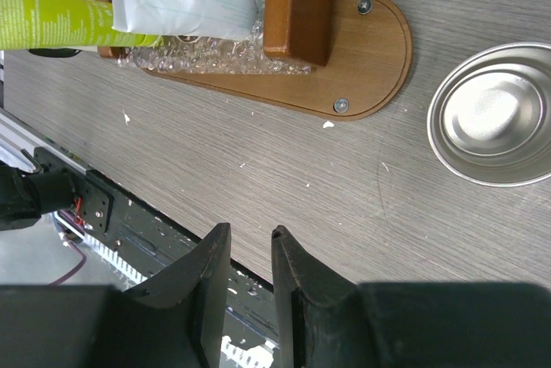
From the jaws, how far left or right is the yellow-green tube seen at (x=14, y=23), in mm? 147 millimetres left
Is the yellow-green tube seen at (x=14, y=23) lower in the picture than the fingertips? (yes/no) No
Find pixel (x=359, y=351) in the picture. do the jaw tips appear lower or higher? Higher
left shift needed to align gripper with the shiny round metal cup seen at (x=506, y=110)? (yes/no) No
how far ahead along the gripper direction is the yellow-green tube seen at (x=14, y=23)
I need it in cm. 12.9 centimetres
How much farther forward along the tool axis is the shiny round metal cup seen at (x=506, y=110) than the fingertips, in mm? 117 millimetres
